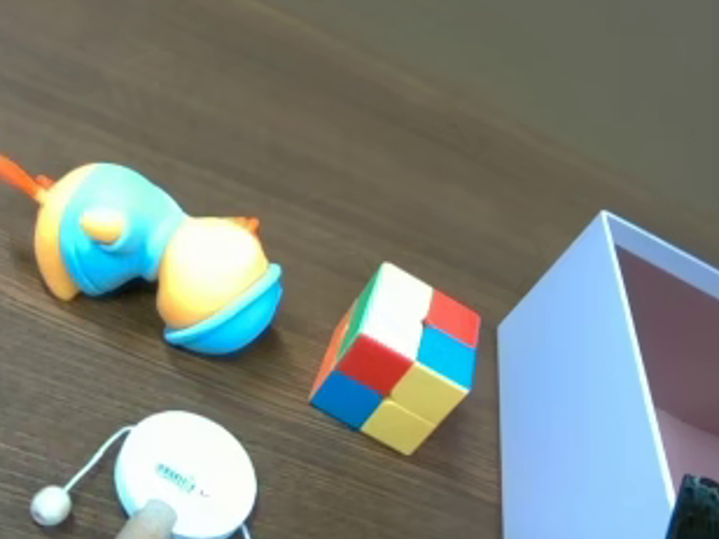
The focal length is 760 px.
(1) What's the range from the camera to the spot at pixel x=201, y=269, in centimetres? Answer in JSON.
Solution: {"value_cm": 28.4}
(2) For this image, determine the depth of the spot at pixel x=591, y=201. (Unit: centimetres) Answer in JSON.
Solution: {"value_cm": 60.3}
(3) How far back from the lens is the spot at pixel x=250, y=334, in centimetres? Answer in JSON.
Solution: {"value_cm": 29.4}
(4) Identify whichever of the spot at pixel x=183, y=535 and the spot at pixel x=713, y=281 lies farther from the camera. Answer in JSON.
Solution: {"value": "spot at pixel x=713, y=281"}
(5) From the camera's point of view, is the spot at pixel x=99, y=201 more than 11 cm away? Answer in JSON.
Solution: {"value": true}
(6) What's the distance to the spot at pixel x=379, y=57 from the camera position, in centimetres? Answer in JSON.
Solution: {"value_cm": 61.2}
